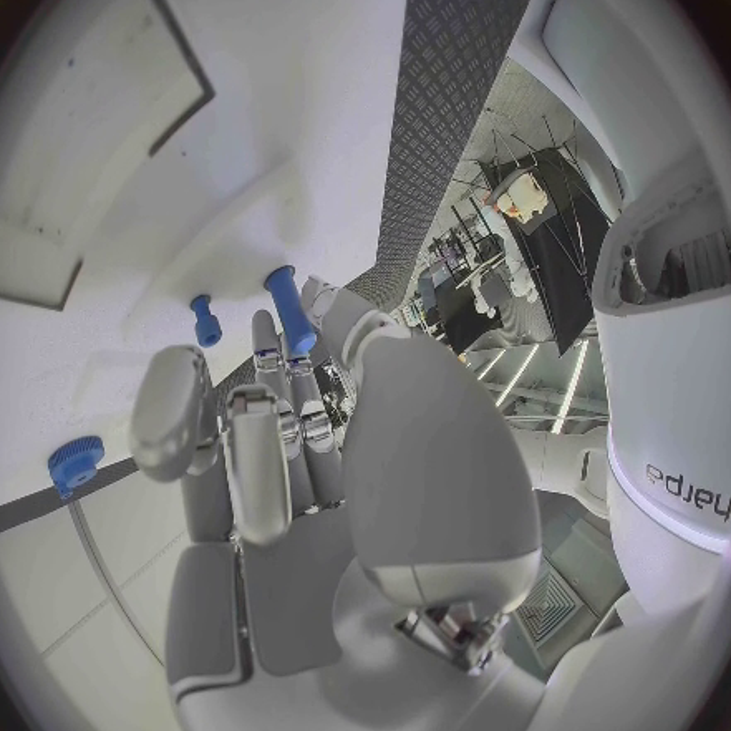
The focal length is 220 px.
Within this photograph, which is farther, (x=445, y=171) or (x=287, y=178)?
(x=445, y=171)

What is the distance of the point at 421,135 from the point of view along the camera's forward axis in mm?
103

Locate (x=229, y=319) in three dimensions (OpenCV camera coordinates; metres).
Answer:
(-0.094, -0.026, 0.136)

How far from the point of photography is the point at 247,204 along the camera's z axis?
7.6cm

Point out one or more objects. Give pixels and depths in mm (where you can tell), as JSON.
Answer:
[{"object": "blue knob", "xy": [77, 466]}, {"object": "short blue peg", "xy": [208, 320], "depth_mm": 93}]

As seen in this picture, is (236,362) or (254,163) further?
(236,362)

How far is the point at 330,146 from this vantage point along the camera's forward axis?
8.1 cm

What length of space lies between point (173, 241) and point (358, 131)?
0.284ft

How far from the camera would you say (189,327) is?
10.8cm

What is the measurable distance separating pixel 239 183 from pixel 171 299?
0.058 m

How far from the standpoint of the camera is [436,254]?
2.251 meters

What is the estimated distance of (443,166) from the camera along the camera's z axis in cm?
14.1

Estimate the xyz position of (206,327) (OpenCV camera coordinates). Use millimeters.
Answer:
(-78, -15, 92)

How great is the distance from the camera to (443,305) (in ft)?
8.798

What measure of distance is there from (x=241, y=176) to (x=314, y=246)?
0.077 meters

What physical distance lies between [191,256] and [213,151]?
4.1 centimetres

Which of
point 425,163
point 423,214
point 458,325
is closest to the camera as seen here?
point 425,163

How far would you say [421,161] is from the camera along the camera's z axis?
12.7 cm
